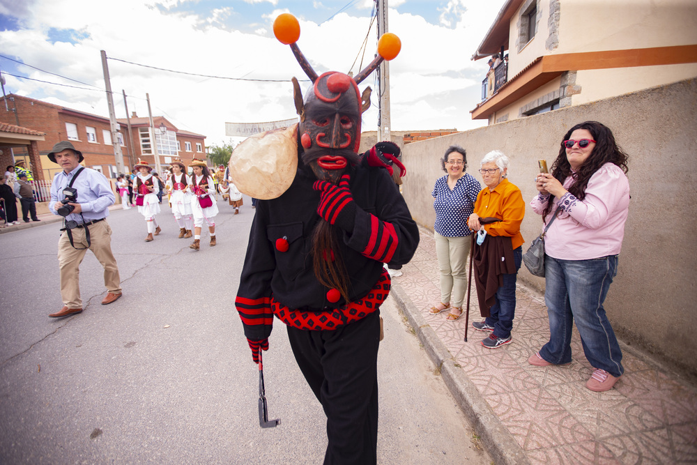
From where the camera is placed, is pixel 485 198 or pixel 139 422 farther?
pixel 485 198

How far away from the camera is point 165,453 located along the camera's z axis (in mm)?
2039

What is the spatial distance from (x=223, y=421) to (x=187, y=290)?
2964 millimetres

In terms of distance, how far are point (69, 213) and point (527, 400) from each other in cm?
511

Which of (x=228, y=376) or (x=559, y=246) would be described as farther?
(x=228, y=376)

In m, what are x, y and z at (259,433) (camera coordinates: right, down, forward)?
(-0.61, 1.38, 2.20)

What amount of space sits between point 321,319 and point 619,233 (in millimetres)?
2174

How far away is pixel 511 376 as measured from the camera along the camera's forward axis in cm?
258

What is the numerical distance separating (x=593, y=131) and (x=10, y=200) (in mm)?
15772

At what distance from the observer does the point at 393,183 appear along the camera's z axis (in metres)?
1.55

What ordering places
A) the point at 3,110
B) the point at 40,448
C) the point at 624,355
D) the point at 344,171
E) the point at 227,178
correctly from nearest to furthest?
the point at 344,171, the point at 40,448, the point at 624,355, the point at 227,178, the point at 3,110

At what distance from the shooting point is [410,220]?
4.86 ft

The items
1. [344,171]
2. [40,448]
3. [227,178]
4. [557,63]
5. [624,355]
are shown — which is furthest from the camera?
[227,178]

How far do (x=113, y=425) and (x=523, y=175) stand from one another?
4925 mm

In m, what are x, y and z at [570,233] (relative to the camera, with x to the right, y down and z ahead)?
(1.60, 0.01, 2.30)

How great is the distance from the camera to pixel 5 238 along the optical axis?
923cm

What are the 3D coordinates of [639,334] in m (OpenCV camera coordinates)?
(2.54, 0.89, 2.79)

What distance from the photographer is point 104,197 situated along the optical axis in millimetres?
4164

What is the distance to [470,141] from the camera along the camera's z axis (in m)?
5.58

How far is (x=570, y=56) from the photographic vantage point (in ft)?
26.5

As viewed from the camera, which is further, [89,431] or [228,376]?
[228,376]

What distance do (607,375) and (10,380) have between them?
4.92 m

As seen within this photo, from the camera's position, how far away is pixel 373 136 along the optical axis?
12.8m
